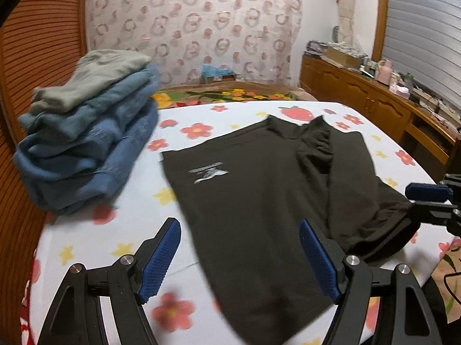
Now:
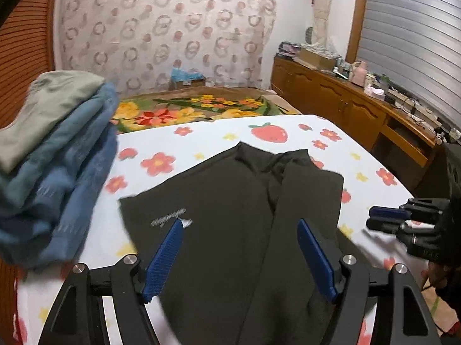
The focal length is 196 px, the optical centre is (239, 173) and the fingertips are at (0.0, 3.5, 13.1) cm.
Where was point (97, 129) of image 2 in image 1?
[143, 97]
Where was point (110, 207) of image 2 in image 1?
[151, 159]
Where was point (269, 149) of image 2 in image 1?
[297, 123]
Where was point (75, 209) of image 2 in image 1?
[120, 155]
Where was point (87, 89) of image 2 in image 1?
[137, 62]
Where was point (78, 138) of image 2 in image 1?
[128, 100]
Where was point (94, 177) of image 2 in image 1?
[139, 135]
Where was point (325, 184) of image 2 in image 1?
[351, 150]
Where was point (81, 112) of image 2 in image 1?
[133, 78]
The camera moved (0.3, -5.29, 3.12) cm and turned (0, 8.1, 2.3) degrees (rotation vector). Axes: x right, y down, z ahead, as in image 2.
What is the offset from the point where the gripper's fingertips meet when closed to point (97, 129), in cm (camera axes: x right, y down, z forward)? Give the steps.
Same point in image 1: (143, 97)
Lens distortion: too large to triangulate
Estimated depth ≈ 20.7 cm
Right of the camera ≈ -19.0 cm
Down from the camera ≈ -5.9 cm
Offset = (right, down, depth) − fingertips = (-19.0, -5.9, 20.7) − (0.0, 3.5, 13.1) = (-19.0, -9.4, 7.6) cm
Between the fingers? no
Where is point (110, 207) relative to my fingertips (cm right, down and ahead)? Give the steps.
Same point in image 1: (151, 159)
Lens distortion: too large to triangulate
Estimated depth ≈ 20.1 cm
Right of the camera ≈ -16.0 cm
Down from the camera ≈ 4.3 cm
Offset = (right, down, depth) − fingertips = (-16.0, 4.3, 20.1) − (0.0, 3.5, 13.1) = (-16.0, 0.8, 7.0) cm
Between the fingers? no
